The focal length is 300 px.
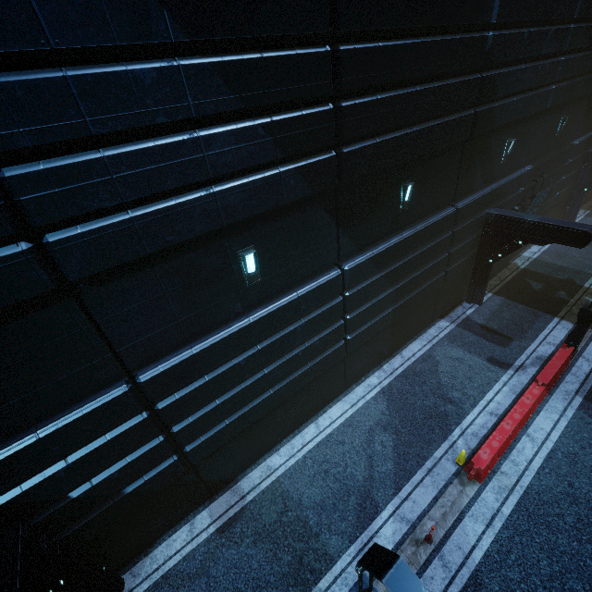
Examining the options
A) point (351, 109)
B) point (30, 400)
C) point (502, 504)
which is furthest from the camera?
point (502, 504)

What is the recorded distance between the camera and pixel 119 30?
391cm

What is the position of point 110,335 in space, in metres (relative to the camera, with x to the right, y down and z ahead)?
(-3.51, 0.74, 5.61)

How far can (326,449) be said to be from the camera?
1037 centimetres

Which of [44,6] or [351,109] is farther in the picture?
[351,109]

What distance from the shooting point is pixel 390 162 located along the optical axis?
8.03 m

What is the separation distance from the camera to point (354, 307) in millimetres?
9758

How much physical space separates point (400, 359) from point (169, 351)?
10.0 m

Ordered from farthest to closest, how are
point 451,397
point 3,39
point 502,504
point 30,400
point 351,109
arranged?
1. point 451,397
2. point 502,504
3. point 351,109
4. point 30,400
5. point 3,39

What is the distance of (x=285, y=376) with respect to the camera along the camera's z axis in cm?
898

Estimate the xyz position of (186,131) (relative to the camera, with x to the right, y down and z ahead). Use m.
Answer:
(-1.82, -2.72, 4.91)

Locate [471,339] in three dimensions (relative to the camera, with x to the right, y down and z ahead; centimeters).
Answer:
(805, 198, 1359)

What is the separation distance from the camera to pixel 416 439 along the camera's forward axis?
33.5ft

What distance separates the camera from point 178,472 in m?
7.88

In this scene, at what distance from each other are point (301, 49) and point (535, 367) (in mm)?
13756

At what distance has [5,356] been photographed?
15.6ft

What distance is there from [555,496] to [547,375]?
3.90 metres

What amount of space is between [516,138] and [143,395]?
1644 cm

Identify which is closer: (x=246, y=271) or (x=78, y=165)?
(x=78, y=165)

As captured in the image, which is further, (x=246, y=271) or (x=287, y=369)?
(x=287, y=369)

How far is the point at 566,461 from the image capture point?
9.12 meters

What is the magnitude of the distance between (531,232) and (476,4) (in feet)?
26.7

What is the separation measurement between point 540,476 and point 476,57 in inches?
489
